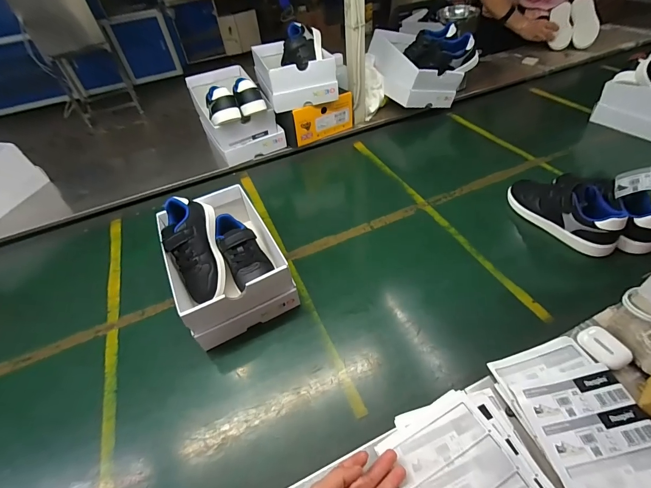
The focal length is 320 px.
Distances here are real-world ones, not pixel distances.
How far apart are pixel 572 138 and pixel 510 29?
0.610 metres

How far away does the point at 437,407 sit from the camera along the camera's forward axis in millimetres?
431

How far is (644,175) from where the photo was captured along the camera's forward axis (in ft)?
1.913

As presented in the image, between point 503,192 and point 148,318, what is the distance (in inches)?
31.72

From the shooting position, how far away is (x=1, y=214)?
33.15 inches

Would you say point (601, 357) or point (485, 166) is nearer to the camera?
point (601, 357)

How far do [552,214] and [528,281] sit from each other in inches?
5.55

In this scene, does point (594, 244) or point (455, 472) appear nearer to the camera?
point (455, 472)

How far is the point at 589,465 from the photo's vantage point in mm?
370

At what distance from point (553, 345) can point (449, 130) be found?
79.6 centimetres

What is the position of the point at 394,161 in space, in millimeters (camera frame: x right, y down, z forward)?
(253, -303, 1192)

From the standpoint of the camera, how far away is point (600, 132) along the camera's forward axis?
3.080ft

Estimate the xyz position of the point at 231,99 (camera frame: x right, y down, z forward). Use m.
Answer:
(-0.247, -0.377, 0.845)

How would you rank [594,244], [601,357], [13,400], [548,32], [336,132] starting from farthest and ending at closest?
[548,32] > [336,132] > [594,244] > [13,400] > [601,357]

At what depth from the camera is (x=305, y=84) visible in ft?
2.801

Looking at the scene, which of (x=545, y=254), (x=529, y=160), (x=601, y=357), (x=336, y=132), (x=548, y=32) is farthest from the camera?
(x=548, y=32)

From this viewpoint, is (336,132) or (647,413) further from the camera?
(336,132)

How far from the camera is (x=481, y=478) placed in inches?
14.62

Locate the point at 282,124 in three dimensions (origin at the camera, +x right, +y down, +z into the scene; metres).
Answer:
(-0.124, -0.340, 0.919)

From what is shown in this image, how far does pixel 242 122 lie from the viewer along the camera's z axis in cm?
90.4

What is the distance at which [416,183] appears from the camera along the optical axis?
3.955 ft

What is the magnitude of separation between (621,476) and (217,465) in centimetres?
48.4

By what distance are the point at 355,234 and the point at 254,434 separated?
418mm
